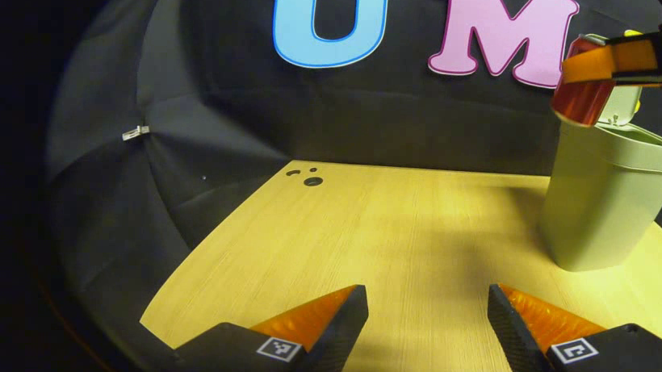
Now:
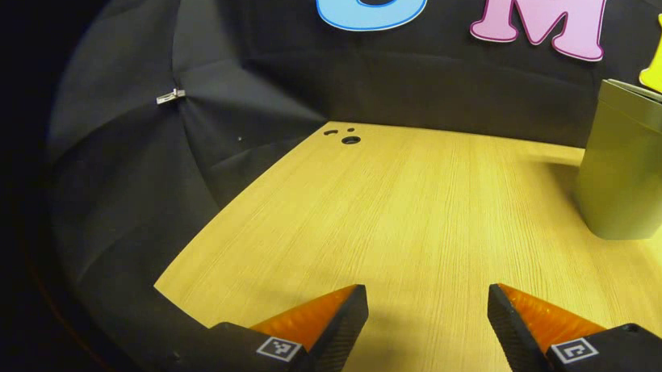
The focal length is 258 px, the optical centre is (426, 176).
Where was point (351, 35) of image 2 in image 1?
[308, 72]
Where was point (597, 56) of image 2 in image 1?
[559, 82]
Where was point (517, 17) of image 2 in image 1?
[476, 47]
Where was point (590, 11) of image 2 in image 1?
[553, 35]
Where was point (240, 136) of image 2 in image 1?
[204, 175]
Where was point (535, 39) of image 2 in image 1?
[495, 70]
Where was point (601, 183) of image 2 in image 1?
[568, 213]
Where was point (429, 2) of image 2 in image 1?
[386, 34]
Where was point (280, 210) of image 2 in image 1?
[246, 257]
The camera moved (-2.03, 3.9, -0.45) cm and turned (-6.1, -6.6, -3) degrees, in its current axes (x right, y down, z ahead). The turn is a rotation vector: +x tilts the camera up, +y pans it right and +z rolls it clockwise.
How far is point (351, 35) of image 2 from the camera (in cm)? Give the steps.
Match in image 1: (308, 72)
Lens distortion: too large to triangulate
Depth by eye ~ 53.6 cm
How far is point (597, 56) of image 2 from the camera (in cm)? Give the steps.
Match in image 1: (559, 82)
Lens distortion: too large to triangulate
Depth by eye ~ 48.1 cm
